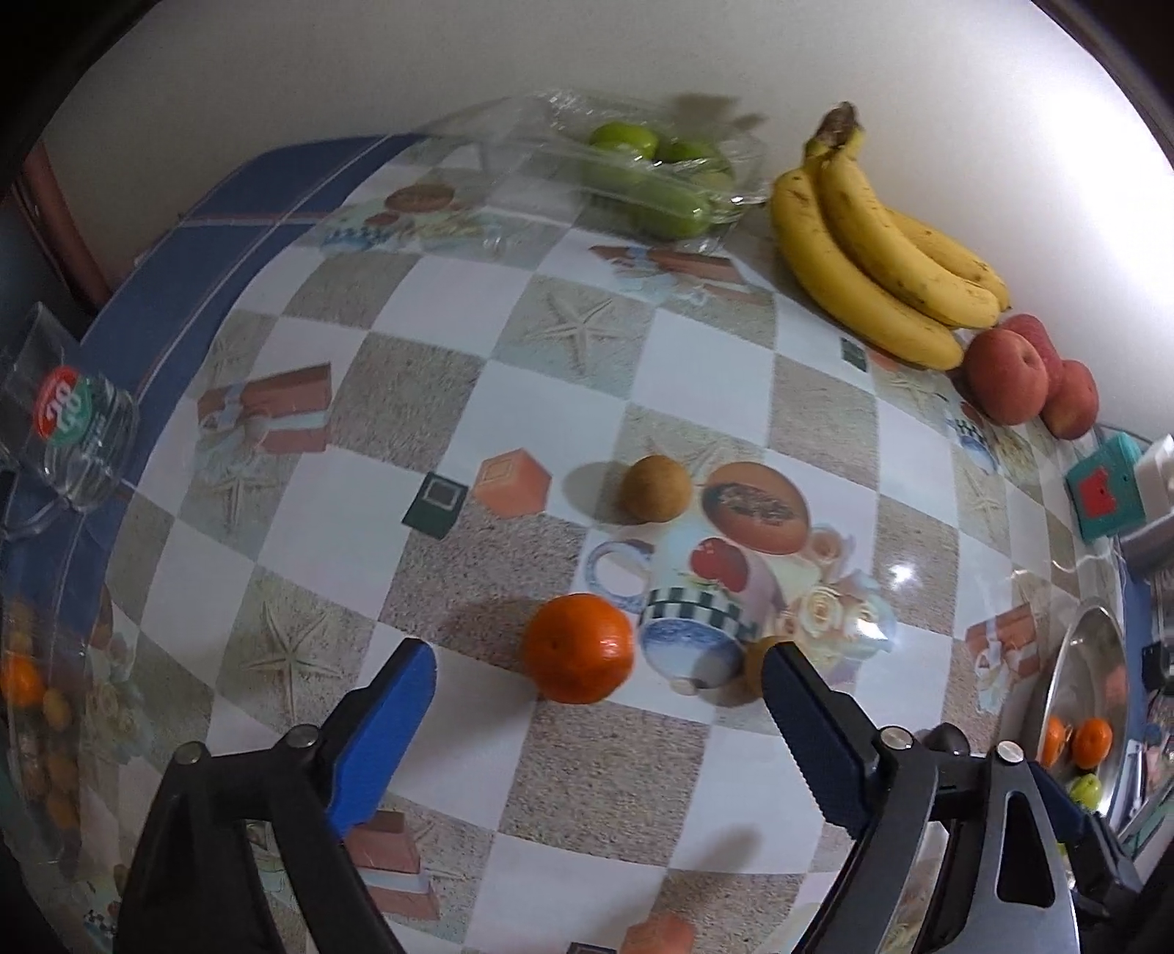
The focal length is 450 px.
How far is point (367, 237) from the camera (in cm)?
21.7
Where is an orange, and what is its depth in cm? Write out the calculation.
Location: (577, 643)
Edges: (522, 648), (633, 648)
Size in pixels = 633 - 522 = 111 px
Real size ≈ 3.5 cm
Distance = focal length · real size / size in pixels = 450 · 3.5 / 111 = 14.2 cm
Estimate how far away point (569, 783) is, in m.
0.142
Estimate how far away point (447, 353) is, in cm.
19.2
